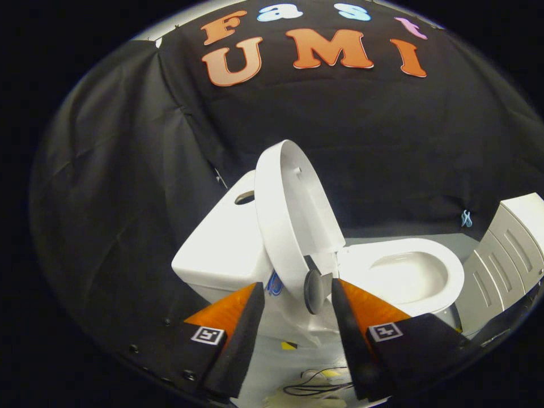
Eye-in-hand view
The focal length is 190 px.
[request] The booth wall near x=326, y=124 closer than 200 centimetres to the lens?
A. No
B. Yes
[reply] B
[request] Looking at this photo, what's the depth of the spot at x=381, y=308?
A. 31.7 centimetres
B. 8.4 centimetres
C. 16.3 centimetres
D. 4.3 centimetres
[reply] B
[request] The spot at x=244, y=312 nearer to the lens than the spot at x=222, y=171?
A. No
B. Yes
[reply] B
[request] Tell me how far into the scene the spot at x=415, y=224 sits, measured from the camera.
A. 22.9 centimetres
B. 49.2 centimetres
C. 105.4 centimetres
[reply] C
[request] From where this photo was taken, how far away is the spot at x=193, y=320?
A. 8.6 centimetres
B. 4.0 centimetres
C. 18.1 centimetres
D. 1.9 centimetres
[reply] A
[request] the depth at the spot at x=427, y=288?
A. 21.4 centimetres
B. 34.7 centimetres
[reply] B
